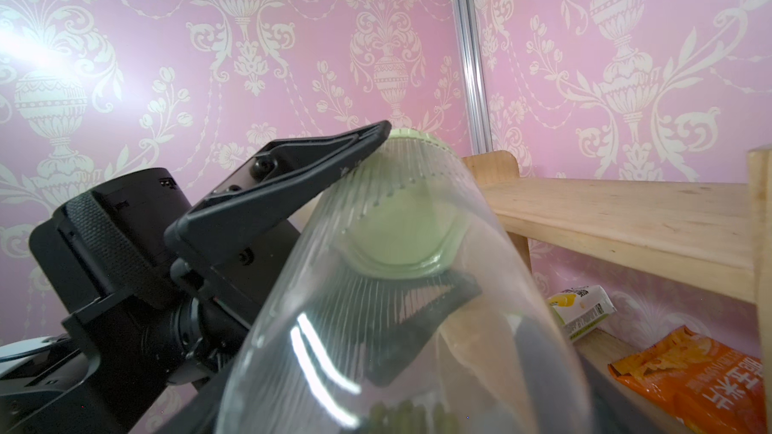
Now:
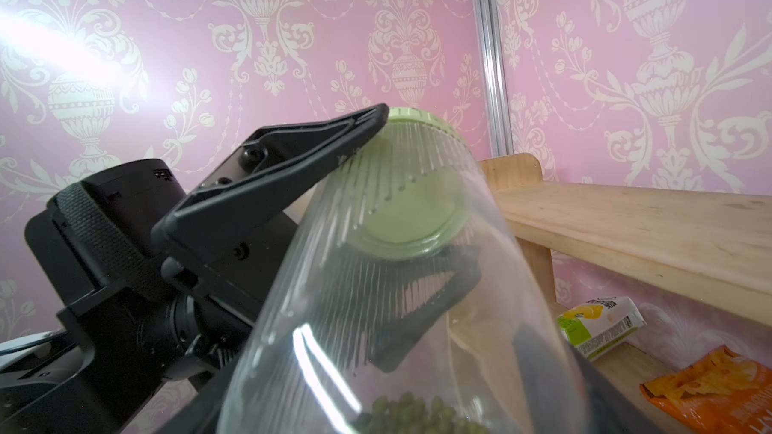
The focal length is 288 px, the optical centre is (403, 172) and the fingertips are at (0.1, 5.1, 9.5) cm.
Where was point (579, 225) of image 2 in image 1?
[546, 212]
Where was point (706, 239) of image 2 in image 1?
[655, 219]
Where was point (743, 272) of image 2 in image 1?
[682, 243]
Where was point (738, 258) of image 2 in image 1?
[680, 233]
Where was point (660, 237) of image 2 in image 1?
[616, 219]
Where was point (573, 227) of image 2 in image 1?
[541, 214]
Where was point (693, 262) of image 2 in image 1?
[641, 237]
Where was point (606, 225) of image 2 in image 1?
[571, 212]
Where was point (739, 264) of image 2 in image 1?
[679, 237]
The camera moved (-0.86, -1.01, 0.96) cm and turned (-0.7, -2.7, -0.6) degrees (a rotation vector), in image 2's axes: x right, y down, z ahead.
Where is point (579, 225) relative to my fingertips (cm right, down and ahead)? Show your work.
In image 1: (546, 212)
Lens distortion: small
With the camera's turn undone = (546, 212) rotated by (0.7, 2.7, 0.6) degrees = (563, 211)
Disparity in x = 563 - 579 = -16 px
Pixels from centre = 563 - 403 = 160 px
Depth = (focal length × move right - pixels from centre × move ahead) / disparity = (288 × (-0.86) - 160 × 0.96) / (-16) = (-247.68 - 153.6) / (-16) = -401.28 / (-16) = 25.1 cm
Right of the camera ≈ 15.3 cm
Down from the camera ≈ 4.3 cm
From the fingertips = (right, down, depth) - fingertips = (15.3, 4.3, 25.1) - (0.1, 5.1, 9.5) = (15.2, -0.8, 15.6) cm
Between the fingers? no
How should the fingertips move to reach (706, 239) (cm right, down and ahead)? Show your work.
In image 1: (655, 219)
Lens distortion: small
With the camera's turn undone = (655, 219) rotated by (0.7, 2.7, 0.6) degrees = (679, 220)
Disparity in x = 679 - 706 = -27 px
Pixels from centre = 679 - 403 = 276 px
Depth = (focal length × move right - pixels from centre × move ahead) / disparity = (288 × (-0.86) - 276 × 0.96) / (-27) = (-247.68 - 264.96) / (-27) = -512.64 / (-27) = 19.0 cm
Right of the camera ≈ 20.0 cm
Down from the camera ≈ 4.2 cm
From the fingertips = (right, down, depth) - fingertips = (20.0, 4.2, 19.0) - (0.1, 5.1, 9.5) = (19.9, -0.9, 9.5) cm
Between the fingers? no
